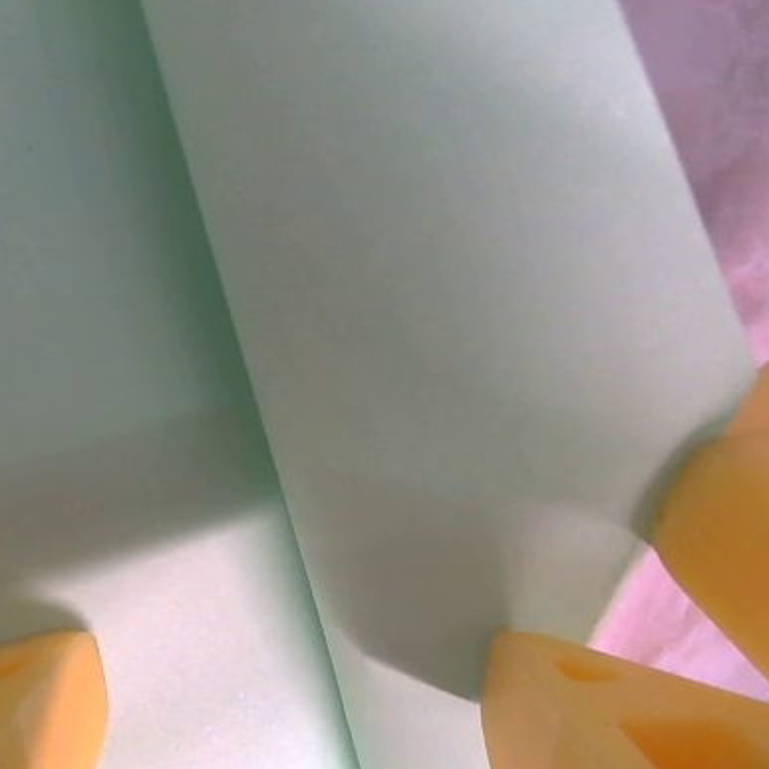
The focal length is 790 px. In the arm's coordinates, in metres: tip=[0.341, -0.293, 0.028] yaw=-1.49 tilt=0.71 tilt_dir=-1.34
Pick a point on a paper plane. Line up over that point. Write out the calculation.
Paper plane: at (414, 255)
Spot straight below the gripper: (236, 623)
Gap right in the picture ≈ 0.015 m
Gap up in the picture ≈ 0.048 m
Picture right, in the arm's axes = (cos(yaw), sin(yaw)) = (cos(-1.49), sin(-1.49)) = (0.081, -0.997)
Picture up, in the arm's axes = (-sin(yaw), cos(yaw)) = (0.997, 0.081)
Move = gap right × picture right + gap up × picture up = 0.015 × (0.081, -0.997) + 0.048 × (0.997, 0.081) = (0.049, -0.011) m
Goal = tip + move = (0.341, -0.293) + (0.049, -0.011) = (0.390, -0.304) m
Length of the move = √(0.049² + (-0.011)²) = 0.050 m
Lined up before moving (within 0.02 m)? 0.050 ≥ 0.02, so no
